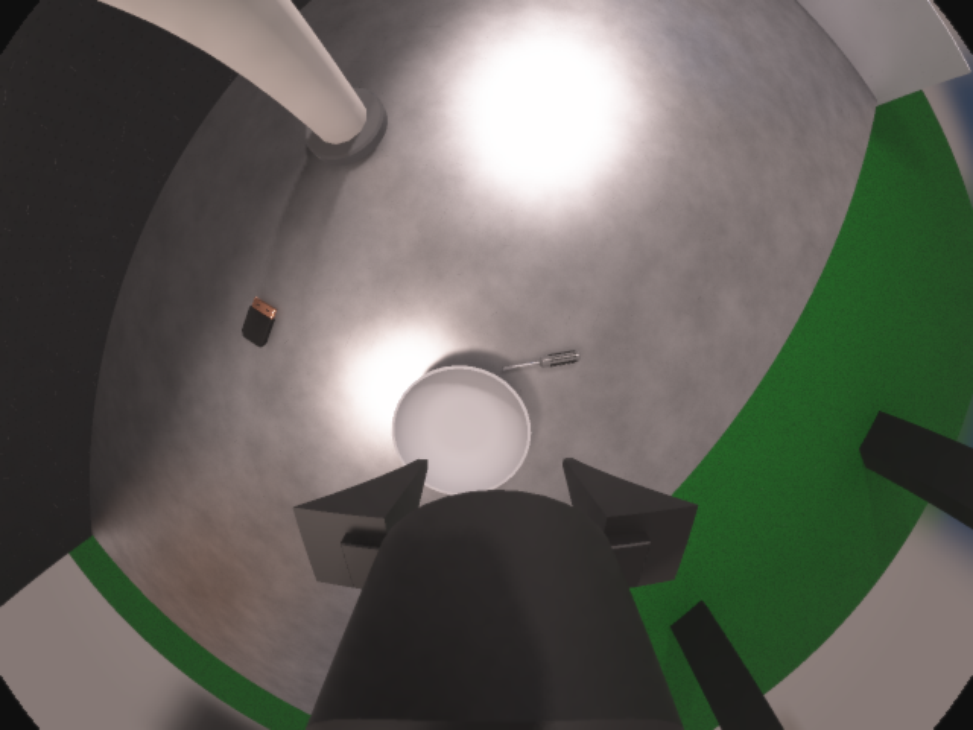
Exercise: find the lateral displacement from the fingertips to the bowl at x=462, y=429. Report lengths in cm. No need to be exact.
Answer: 3 to the left
What horizontal-and-vertical displacement aligns the gripper with the screwdriver (cm)? No need to be exact.
Answer: 6 to the right / 1 up
which way to nudge the arm for the plug, left or right
Answer: left
sideways + vertical offset from gripper axis to the spot at x=400, y=274
Report lengths in cm. No need to be exact.
Answer: 9 to the left / 9 up
Please tell me the depth of the bowl as seen from the camera. Report lengths in cm. No need to be exact.
Answer: 36
